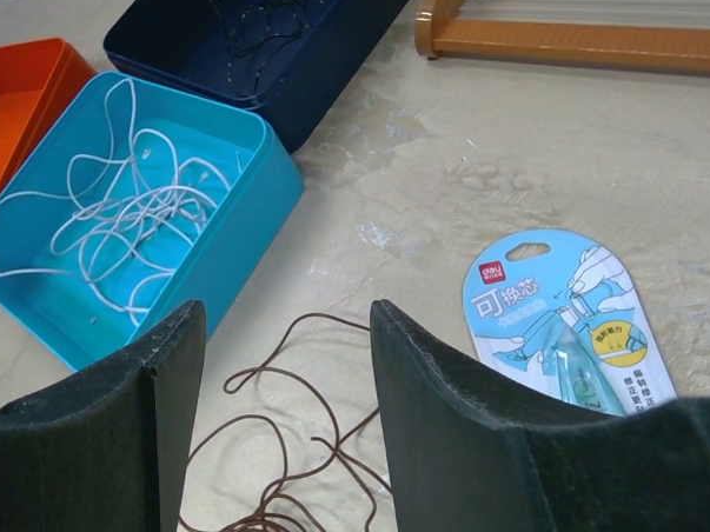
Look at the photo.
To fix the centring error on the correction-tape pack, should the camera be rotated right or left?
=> right
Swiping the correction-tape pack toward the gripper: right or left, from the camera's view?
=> left
